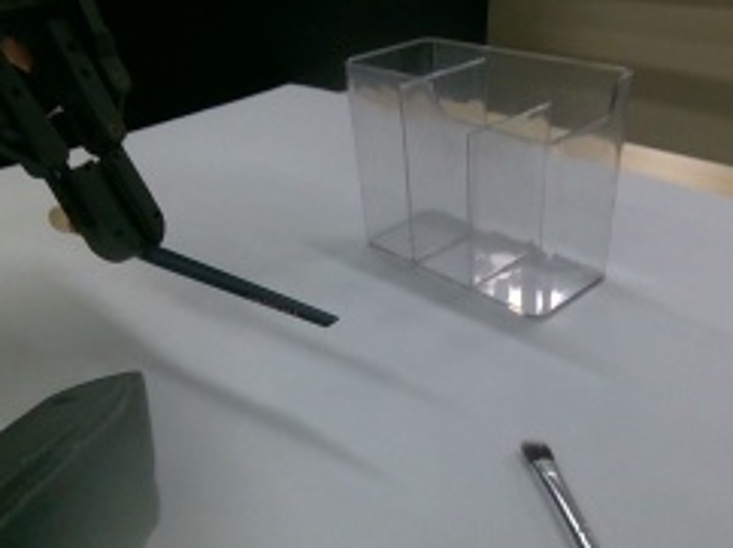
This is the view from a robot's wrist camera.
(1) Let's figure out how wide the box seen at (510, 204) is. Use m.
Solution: 0.130 m
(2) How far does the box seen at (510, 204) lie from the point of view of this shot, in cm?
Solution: 28.1 cm
